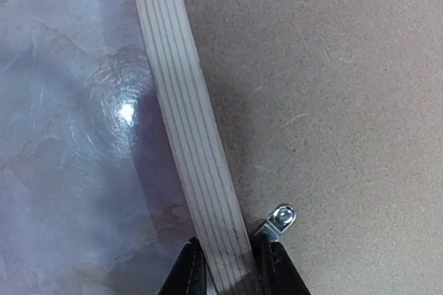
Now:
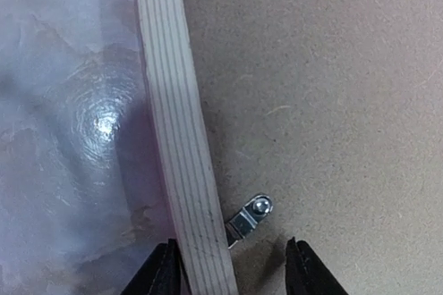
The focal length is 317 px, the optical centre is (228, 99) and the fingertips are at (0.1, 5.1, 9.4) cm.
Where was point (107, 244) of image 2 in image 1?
[139, 244]
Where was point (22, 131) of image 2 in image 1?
[45, 141]
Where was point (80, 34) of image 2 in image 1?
[93, 38]
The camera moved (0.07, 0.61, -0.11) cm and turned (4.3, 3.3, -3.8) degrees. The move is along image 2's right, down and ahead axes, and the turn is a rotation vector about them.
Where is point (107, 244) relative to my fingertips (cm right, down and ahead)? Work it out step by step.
Match in image 1: (139, 244)
Lens distortion: too large to triangulate
Estimated depth ≈ 9.4 cm
Right of the camera ≈ -4.1 cm
Down from the camera ≈ 4.9 cm
Offset = (right, down, depth) - fingertips = (-4.1, 4.9, 9.4) - (0.1, 5.1, 9.4) = (-4.2, -0.2, 0.0) cm
If I closed now, would that point be between the fingertips? maybe
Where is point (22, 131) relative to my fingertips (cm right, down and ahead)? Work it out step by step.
Match in image 1: (45, 141)
Lens distortion: noticeable, but triangulation still works here
Without the rotation = (45, 141) rotated by (-4.3, -3.3, 3.8) degrees = (14, 154)
Shift in y = 154 - 131 = 23 px
Pixels from centre = 154 - 99 = 55 px
Depth = (focal length · move down - pixels from centre · move ahead) / shift = (317 · 0.61 - 55 · (-0.11)) / 23 = (193.37 - (-6.05)) / 23 = 199.42 / 23 = 8.7 cm
Right of the camera ≈ -6.6 cm
Down from the camera ≈ 1.0 cm
Offset = (right, down, depth) - fingertips = (-6.6, 1.0, 8.7) - (0.1, 5.1, 9.4) = (-6.7, -4.1, -0.7) cm
If I closed now, would that point be between the fingertips? no
